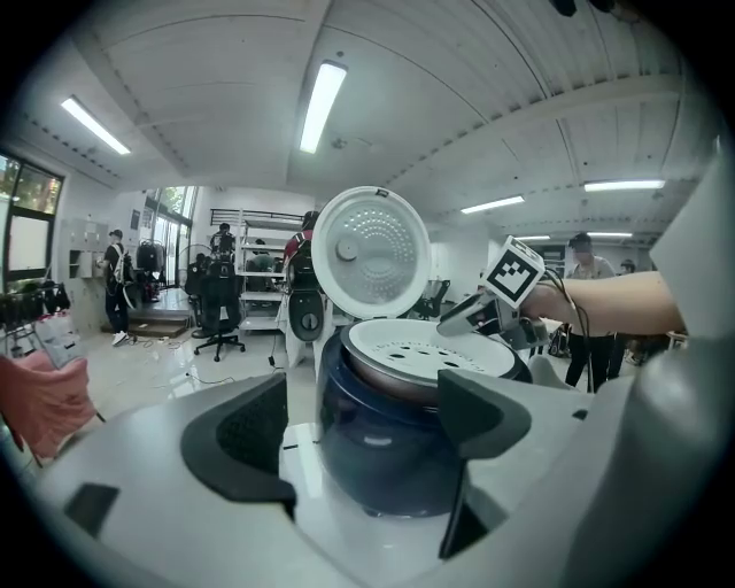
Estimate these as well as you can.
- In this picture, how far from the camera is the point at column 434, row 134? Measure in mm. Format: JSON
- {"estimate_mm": 1645}
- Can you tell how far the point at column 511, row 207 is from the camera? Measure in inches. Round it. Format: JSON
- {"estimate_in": 122}
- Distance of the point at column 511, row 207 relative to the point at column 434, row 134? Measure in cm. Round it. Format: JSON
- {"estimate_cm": 292}
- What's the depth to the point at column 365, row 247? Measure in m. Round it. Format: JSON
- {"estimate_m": 0.33}
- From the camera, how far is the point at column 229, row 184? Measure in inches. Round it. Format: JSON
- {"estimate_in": 94}
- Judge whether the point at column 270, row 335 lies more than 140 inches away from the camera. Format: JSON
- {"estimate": false}
